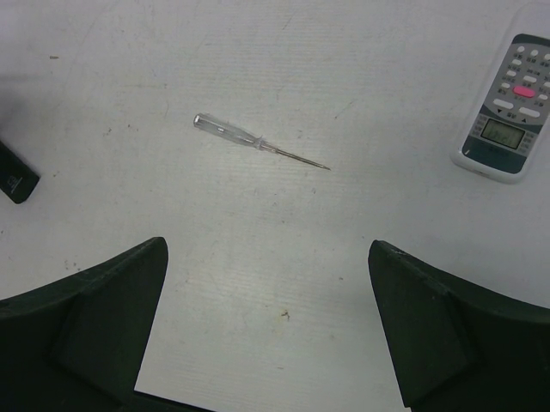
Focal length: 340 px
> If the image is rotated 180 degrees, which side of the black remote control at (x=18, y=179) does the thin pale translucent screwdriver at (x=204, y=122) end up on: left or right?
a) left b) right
a) left
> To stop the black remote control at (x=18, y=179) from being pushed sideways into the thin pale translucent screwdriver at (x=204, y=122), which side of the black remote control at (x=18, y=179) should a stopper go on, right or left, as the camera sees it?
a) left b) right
b) right
